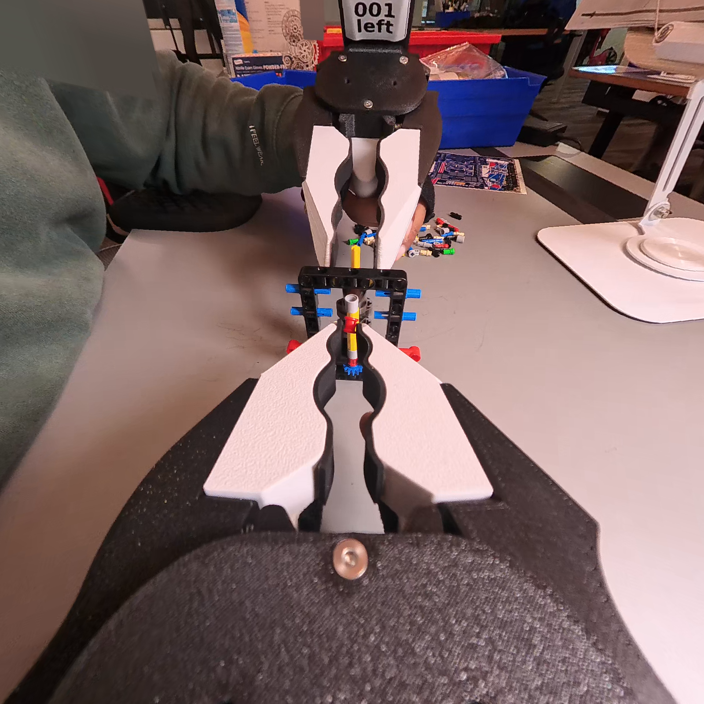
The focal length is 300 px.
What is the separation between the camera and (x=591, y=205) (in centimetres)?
40.6

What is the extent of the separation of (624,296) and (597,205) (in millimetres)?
220

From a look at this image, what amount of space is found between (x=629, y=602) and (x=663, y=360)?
17.9 centimetres

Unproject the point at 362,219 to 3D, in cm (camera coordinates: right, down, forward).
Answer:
(0.9, -11.0, 24.7)

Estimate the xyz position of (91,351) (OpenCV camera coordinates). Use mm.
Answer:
(-206, 0, 234)

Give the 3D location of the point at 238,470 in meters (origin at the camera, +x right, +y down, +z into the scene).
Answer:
(-0.026, 0.027, 0.068)

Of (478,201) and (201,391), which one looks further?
(478,201)

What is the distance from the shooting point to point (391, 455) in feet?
0.235

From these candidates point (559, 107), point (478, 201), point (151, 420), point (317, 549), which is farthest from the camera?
point (559, 107)

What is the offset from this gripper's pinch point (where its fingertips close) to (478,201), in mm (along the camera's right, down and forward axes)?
(178, -198, 264)

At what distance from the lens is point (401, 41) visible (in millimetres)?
191

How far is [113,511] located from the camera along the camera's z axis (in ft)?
0.518

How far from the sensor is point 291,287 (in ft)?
0.532

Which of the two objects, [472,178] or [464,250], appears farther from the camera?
[472,178]

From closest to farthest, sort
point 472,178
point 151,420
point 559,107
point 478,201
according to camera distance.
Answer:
1. point 151,420
2. point 478,201
3. point 472,178
4. point 559,107

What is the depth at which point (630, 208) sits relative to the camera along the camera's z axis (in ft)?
1.312

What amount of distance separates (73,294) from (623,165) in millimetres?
3561

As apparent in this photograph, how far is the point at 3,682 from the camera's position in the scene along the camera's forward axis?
0.383 ft

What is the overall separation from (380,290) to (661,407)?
8.20 inches

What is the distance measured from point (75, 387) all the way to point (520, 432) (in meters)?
0.307

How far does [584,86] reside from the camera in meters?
3.909

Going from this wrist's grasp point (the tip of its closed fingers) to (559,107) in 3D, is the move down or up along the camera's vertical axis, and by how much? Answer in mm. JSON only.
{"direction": "up", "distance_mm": 3028}

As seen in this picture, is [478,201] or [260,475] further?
[478,201]

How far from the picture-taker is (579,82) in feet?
12.782

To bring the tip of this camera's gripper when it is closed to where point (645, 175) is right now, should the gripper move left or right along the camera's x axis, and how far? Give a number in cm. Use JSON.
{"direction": "right", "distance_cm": 144.0}

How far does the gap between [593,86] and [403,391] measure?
8.115 ft

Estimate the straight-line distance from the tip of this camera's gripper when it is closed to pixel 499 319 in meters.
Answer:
0.165
